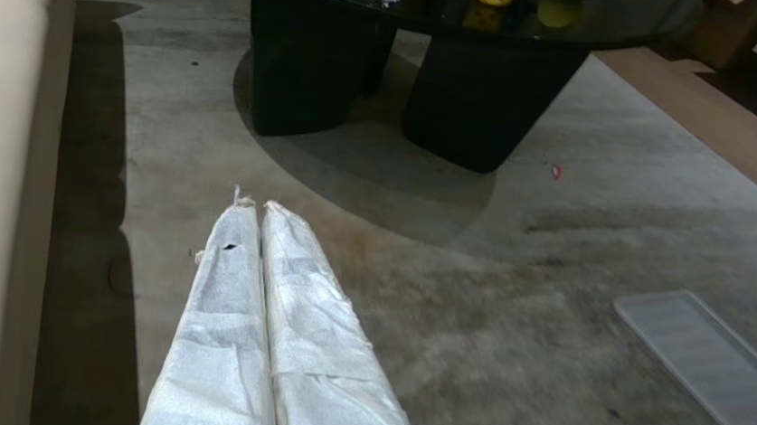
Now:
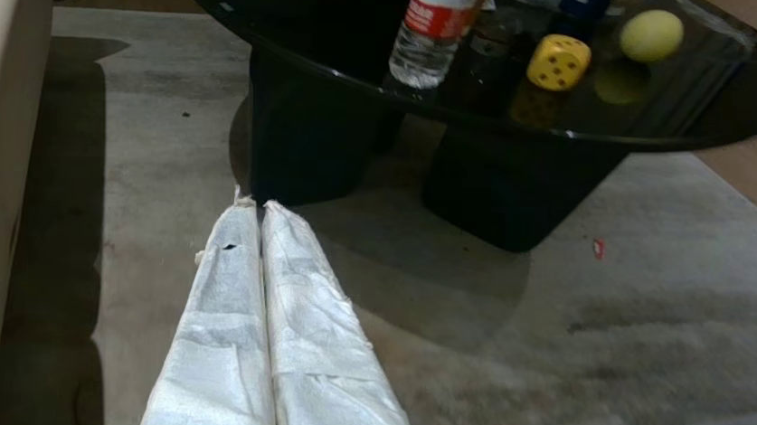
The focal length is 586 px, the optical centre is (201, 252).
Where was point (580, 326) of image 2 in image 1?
[535, 228]
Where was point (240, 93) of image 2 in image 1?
[242, 47]
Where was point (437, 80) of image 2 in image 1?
out of view
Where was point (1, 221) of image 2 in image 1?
[54, 110]
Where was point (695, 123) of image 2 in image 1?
[607, 30]
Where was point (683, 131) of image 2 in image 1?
[596, 34]
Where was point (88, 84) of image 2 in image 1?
[108, 38]
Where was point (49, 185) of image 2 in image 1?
[78, 116]
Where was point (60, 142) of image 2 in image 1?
[85, 83]
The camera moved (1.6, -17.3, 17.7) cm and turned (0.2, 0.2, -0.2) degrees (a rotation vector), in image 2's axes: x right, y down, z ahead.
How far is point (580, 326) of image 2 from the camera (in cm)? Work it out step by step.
In image 1: (535, 228)
Lens distortion: small
Without the rotation = (535, 228) rotated by (-0.2, -0.2, 0.2) degrees = (532, 231)
Shift in y = 231 − 326 = -95 px
Pixels from centre = 231 − 252 = -21 px
Depth = (focal length × move down − pixels from centre × move ahead) / shift = (586 × (-17.3) − (-21) × 17.7) / (-95) = (-10137.8 − (-371.7)) / (-95) = -9766.1 / (-95) = 102.8 cm
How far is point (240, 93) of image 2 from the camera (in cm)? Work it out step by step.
In image 1: (242, 47)
Lens distortion: small
Without the rotation = (242, 47) rotated by (-0.2, -0.2, 0.2) degrees = (241, 49)
Shift in y = 49 − 93 = -44 px
Pixels from centre = 49 − 252 = -203 px
Depth = (focal length × move down − pixels from centre × move ahead) / shift = (586 × (-17.3) − (-203) × 17.7) / (-44) = (-10137.8 − (-3593.1)) / (-44) = -6544.7 / (-44) = 148.7 cm
